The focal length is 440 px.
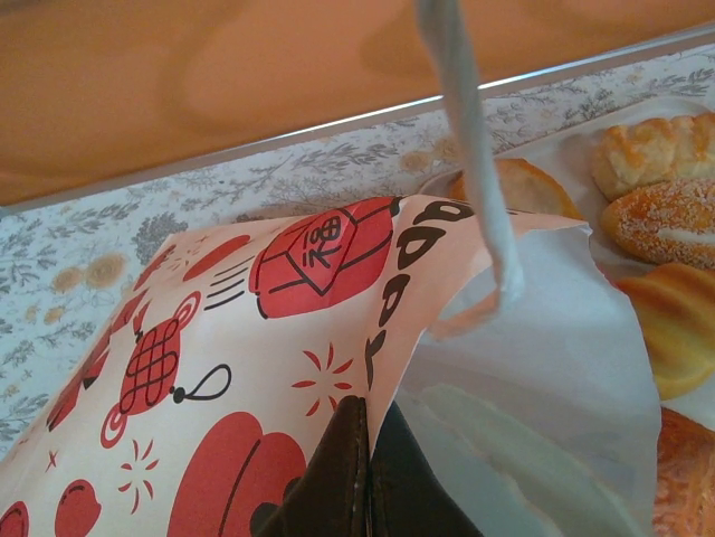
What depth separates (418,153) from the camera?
1.393 feet

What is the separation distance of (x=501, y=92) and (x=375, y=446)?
46.4 centimetres

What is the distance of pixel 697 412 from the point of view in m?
0.262

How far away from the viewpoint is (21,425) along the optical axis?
0.345m

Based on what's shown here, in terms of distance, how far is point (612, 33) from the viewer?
45.9 cm

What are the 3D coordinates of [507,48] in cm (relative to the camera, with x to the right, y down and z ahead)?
(15.8, -23.1, 45.8)

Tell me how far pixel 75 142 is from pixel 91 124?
3.4 centimetres

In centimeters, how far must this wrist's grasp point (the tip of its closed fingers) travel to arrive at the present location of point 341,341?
4.1

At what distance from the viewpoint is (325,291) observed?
151 mm

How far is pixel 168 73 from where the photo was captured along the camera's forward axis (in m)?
0.430

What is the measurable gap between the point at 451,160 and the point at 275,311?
305 mm

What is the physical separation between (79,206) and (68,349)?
17.8cm

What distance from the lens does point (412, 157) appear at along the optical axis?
16.69 inches

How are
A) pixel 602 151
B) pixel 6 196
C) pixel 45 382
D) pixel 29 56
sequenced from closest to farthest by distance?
1. pixel 602 151
2. pixel 45 382
3. pixel 29 56
4. pixel 6 196

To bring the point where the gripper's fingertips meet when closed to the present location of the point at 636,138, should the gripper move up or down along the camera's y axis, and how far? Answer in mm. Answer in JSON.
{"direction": "up", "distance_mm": 132}

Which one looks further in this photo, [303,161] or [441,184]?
[303,161]

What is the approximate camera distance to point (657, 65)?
42.8 cm

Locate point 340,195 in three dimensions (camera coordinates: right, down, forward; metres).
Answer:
(-0.017, -0.068, 0.415)

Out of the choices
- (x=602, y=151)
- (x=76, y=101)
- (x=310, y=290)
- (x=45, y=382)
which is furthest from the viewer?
(x=76, y=101)

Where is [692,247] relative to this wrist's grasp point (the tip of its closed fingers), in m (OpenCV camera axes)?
(0.217, -0.046, 0.186)

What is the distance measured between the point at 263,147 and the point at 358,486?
0.461 m

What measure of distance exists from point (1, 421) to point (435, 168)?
1.402ft

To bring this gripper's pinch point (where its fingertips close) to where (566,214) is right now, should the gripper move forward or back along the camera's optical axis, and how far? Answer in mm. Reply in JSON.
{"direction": "forward", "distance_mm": 193}

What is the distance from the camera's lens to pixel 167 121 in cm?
47.3

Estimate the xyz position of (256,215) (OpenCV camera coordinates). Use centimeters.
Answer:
(-9.8, -5.0, 42.1)

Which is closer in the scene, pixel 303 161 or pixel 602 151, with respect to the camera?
pixel 602 151
